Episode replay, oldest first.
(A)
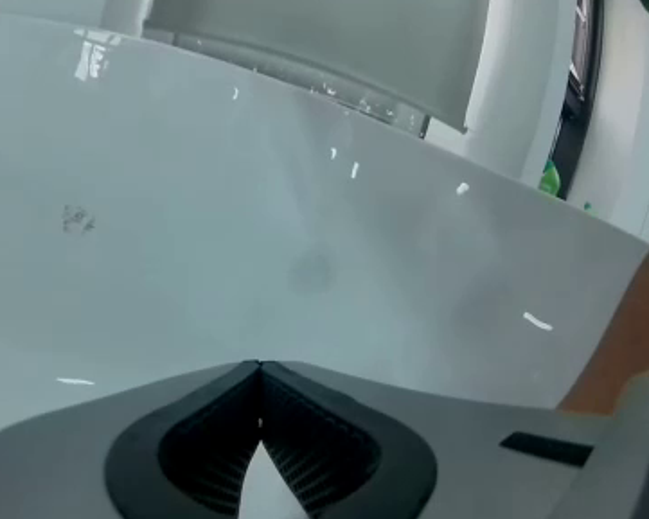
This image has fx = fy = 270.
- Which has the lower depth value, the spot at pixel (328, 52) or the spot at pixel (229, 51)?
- The closer one is the spot at pixel (229, 51).
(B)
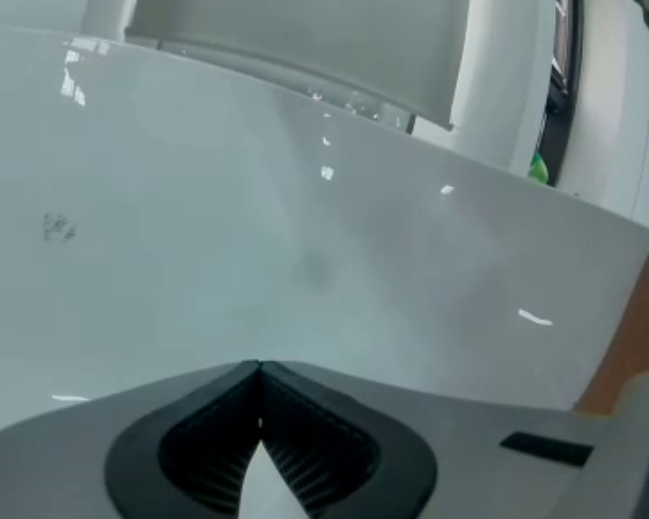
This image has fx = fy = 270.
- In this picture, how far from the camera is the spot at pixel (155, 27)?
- Maybe 307mm.
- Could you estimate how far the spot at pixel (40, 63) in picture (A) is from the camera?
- Estimated at 127mm.
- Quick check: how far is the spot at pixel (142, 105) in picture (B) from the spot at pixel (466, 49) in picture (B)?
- Just about 763mm.
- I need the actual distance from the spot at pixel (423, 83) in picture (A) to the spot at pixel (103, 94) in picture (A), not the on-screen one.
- That's roughly 605mm.
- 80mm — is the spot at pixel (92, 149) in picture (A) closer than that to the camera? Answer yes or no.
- No
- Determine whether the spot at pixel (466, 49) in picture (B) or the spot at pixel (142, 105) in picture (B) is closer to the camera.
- It's the spot at pixel (142, 105) in picture (B).
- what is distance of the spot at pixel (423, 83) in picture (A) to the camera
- It's about 530mm away.
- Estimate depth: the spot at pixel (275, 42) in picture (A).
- It's 398mm away.
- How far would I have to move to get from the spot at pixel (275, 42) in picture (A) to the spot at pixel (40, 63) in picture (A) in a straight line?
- roughly 389mm
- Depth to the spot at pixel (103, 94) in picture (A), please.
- Looks like 171mm.
